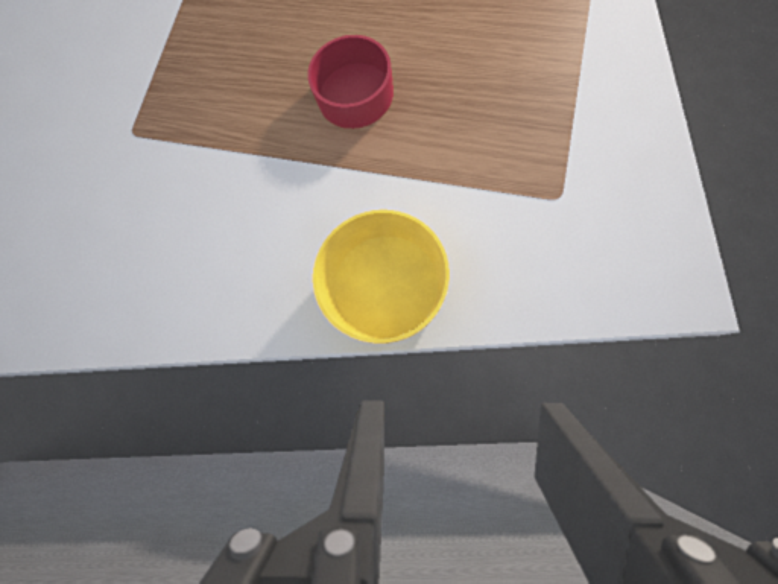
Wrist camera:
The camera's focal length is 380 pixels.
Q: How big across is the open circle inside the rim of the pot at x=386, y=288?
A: 0.12 meters
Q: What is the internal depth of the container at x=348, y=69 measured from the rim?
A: 0.04 meters
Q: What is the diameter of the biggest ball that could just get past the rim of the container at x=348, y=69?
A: 0.09 meters
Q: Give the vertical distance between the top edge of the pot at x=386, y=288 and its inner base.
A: 0.05 meters
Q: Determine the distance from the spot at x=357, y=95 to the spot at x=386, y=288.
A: 0.24 meters
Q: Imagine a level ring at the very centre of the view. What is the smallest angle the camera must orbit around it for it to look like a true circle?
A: 14 degrees
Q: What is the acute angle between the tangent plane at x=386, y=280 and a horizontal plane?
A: 0 degrees
